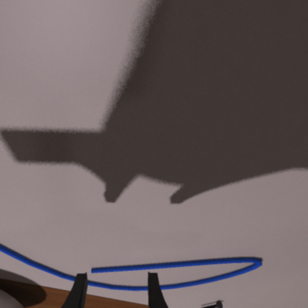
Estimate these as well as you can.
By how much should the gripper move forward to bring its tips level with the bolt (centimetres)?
9
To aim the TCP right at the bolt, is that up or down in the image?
down
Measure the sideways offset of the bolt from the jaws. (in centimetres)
8 right
